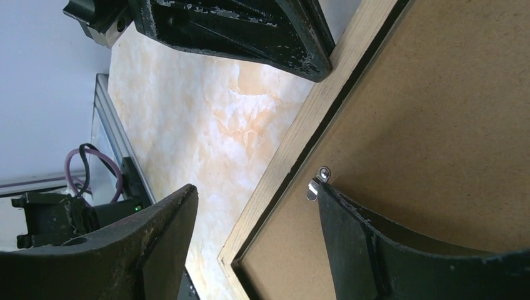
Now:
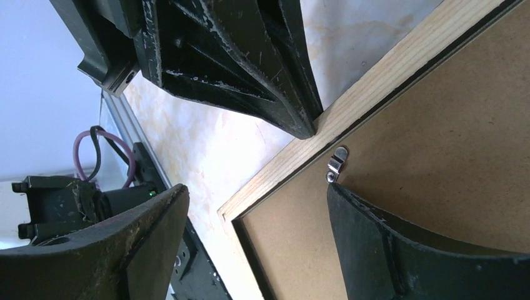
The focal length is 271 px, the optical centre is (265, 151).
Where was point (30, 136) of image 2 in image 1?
[24, 142]
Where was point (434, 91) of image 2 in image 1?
[350, 179]
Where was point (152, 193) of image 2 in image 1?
[137, 208]
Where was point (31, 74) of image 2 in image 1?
[25, 85]
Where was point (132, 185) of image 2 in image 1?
[120, 198]
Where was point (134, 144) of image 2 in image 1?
[123, 158]
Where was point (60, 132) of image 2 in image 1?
[53, 138]
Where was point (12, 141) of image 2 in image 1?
[6, 147]
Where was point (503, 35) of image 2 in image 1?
[393, 150]
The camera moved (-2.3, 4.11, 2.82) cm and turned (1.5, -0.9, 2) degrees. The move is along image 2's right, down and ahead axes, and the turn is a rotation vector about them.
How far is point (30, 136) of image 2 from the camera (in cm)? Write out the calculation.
Match in image 1: (24, 142)
Lens distortion: small
Without the rotation = (24, 142) rotated by (-1.5, 0.9, -2) degrees = (32, 157)
Shift in y = 157 - 136 = 21 px
Pixels from centre = 157 - 151 = 6 px
Depth = (focal length * move down - pixels from centre * move ahead) / shift = (271 * 4.11 - 6 * 2.82) / 21 = (1113.81 - 16.92) / 21 = 1096.89 / 21 = 52.2 cm
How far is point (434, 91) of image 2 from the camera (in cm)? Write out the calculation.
Match in image 1: (350, 179)
Lens distortion: small
Without the rotation = (350, 179) rotated by (-1.5, 0.9, -2) degrees = (356, 183)
Shift in y = 183 - 91 = 92 px
Pixels from centre = 183 - 151 = 32 px
Depth = (focal length * move down - pixels from centre * move ahead) / shift = (271 * 4.11 - 32 * 2.82) / 92 = (1113.81 - 90.24) / 92 = 1023.57 / 92 = 11.1 cm
